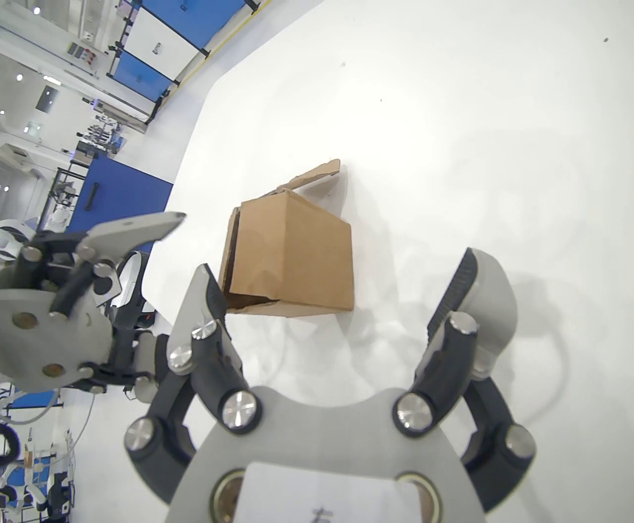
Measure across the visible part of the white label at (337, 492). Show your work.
Physical size ≈ 3.4 cm
Edge pixels: (240, 492), (417, 492)
Size in the image = 417 - 240 = 177 px
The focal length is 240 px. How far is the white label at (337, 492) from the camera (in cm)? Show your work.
Distance = focal length · physical size / size in the image = 240 · 3.4 / 177 = 4.6 cm
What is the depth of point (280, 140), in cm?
34.3
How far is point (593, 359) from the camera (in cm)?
11.2
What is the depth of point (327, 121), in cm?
29.0
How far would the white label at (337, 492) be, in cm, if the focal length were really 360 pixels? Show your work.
Distance = focal length · physical size / size in the image = 360 · 3.4 / 177 = 6.9 cm
